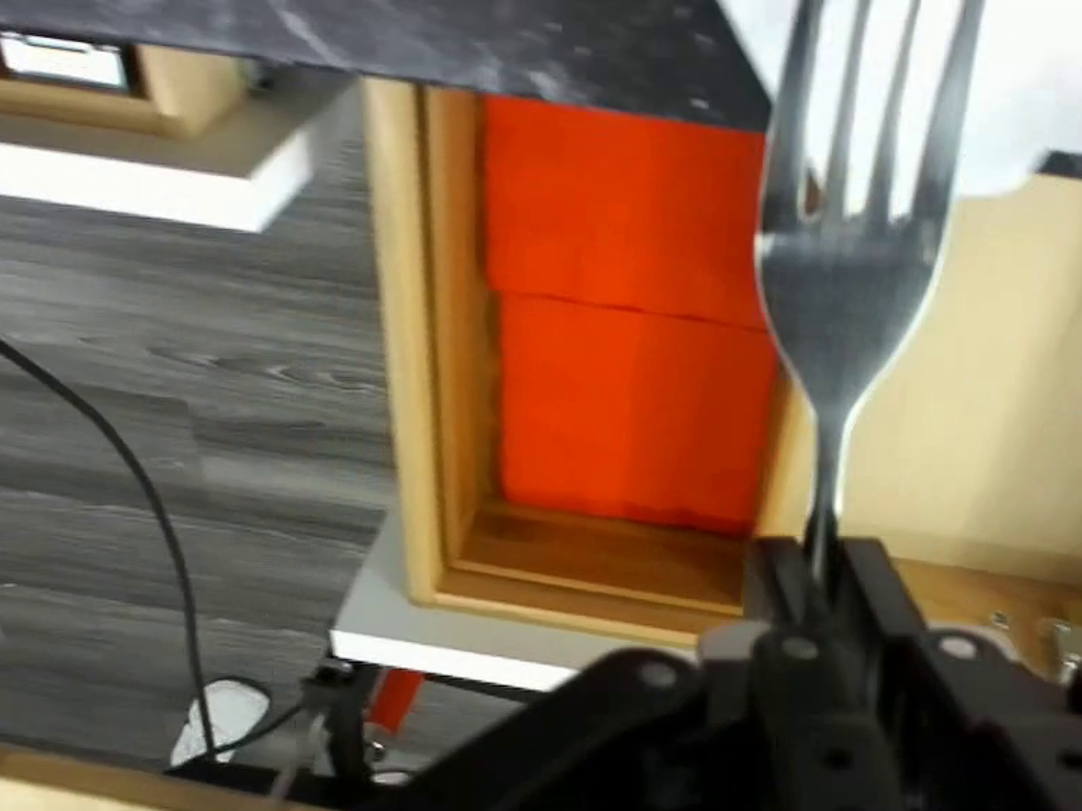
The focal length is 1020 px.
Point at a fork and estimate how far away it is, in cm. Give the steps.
Position in the image: (845, 256)
Edges: (757, 271), (928, 298)
Size in the image = sqrt((928 - 757)^2 + (298 - 271)^2) = 173 px
Actual size: about 2.6 cm
Depth = focal length * actual size / size in the image = 1020 * 2.6 / 173 = 15.3 cm
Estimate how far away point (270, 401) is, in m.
1.467
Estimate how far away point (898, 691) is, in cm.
13.7
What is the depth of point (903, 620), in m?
0.140
